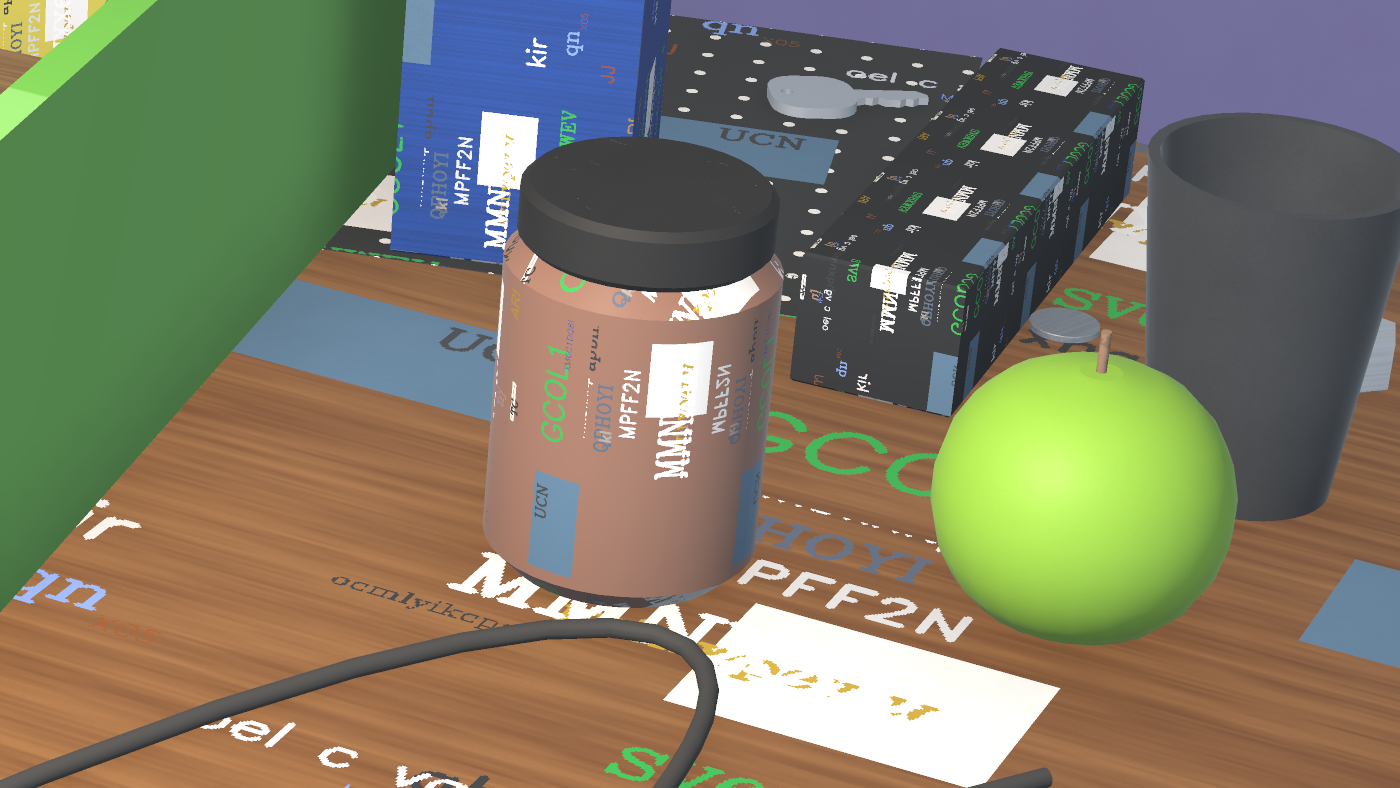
**Estimate, in the real 3D scene, the distance from the box seen at (966, 232) to the key seen at (831, 97). Use meters. Roughly is fine.**
0.18

**How far is the jar seen at (633, 371) from me, looking through this camera (meters)? Roughly is fine.**
1.05

**How far would I have to move to get from the coin seen at (1064, 325) to the jar seen at (633, 371) in a straight line (meters)? Roughly is fine.**
0.23

**For this photo, is the coin seen at (1064, 325) or the surface at (1039, 14) closer to the camera?**
coin seen at (1064, 325)

**quick q: the box seen at (966, 232) under 0.73 m from the cam? Reply YES or NO.**
NO.

**Depth of the key seen at (831, 97) from the viewer (meters)? Roughly is fine.**
1.38

**From this vantage point, how far off is the surface at (474, 629) (meters)? Roughly is fine.**
1.07

